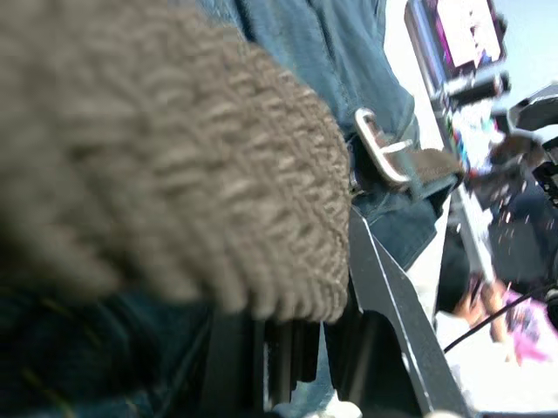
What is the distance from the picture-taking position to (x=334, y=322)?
0.07 meters

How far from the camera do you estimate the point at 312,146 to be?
0.07 m

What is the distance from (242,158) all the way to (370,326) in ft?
0.12

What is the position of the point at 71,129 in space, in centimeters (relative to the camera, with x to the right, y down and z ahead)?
(-2.6, -1.0, 4.3)

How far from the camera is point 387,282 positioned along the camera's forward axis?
6.5 cm

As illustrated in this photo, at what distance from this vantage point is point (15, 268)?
54mm

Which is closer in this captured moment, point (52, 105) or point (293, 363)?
point (52, 105)

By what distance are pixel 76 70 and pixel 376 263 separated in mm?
58

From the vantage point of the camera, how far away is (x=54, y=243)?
0.05 m

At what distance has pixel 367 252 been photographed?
0.07 m

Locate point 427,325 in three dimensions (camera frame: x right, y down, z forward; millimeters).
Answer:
(27, 22, 63)

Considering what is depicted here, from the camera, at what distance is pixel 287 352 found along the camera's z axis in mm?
64

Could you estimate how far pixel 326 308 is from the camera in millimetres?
61

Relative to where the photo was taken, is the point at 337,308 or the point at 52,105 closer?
the point at 52,105

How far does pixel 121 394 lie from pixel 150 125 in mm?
71

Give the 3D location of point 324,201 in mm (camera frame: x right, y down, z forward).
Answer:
(9, -1, 65)

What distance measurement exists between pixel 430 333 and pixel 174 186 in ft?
0.17

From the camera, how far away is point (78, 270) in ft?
0.16

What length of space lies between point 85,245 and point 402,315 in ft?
0.17
